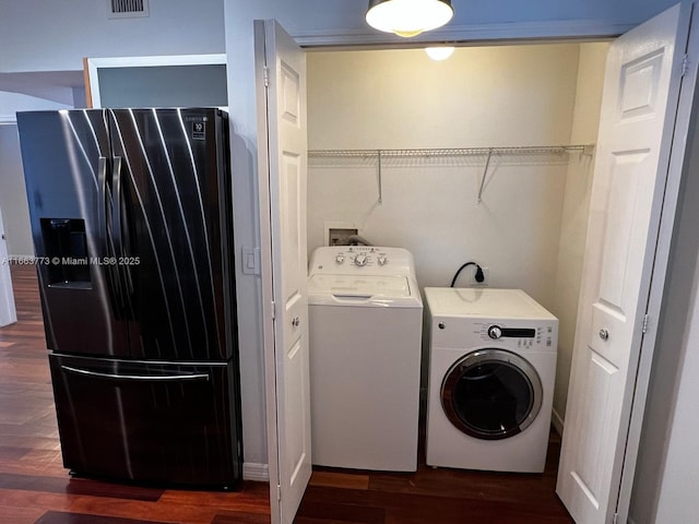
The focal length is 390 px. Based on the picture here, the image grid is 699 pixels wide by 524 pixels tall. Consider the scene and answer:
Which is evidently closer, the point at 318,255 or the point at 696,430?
the point at 696,430

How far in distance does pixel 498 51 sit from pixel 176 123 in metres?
1.95

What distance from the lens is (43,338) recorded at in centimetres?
389

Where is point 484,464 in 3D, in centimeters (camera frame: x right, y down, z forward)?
(73, 110, 212)

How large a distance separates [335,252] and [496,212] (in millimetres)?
1100

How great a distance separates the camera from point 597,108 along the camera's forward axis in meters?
2.09

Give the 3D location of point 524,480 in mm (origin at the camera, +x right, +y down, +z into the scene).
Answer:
(937, 1171, 2076)

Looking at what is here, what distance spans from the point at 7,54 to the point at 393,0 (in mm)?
2776

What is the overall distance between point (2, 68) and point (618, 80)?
11.4ft

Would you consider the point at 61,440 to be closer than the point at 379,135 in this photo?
Yes

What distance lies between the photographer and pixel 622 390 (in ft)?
4.79

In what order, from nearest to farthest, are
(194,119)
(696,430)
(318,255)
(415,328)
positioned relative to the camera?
(696,430), (194,119), (415,328), (318,255)

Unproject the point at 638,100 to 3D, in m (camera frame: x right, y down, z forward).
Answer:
(1.06, -0.59, 1.42)

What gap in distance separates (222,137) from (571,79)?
2.11m

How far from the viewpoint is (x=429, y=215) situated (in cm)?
264

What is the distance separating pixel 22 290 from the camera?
5469 mm

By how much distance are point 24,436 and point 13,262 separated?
640 cm

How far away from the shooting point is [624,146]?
149cm

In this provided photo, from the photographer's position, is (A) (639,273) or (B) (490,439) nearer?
(A) (639,273)

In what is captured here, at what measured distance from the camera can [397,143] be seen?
2.58 metres

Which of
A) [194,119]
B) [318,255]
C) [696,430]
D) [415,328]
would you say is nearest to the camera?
[696,430]

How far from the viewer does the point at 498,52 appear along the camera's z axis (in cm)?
240

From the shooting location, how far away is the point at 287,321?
156cm
